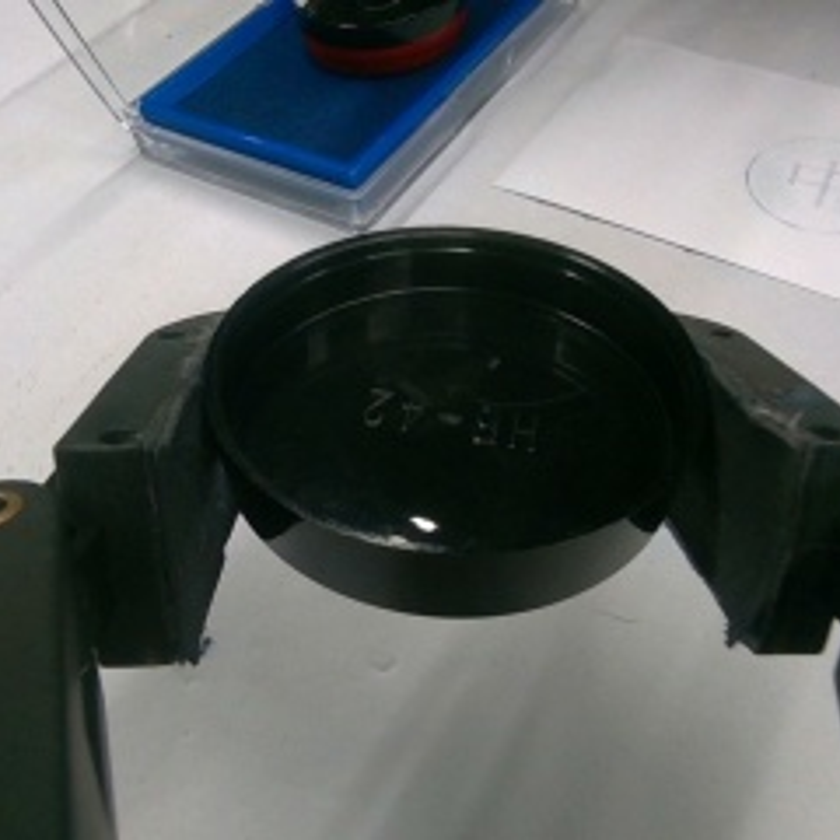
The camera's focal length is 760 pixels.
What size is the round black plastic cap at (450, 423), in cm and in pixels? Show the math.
True size ~ 5.9 cm
Edges: (208, 423), (701, 423)
Size in the image = 701 - 208 = 493 px
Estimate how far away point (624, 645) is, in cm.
13.6
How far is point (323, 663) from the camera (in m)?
0.140
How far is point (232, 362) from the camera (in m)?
0.101
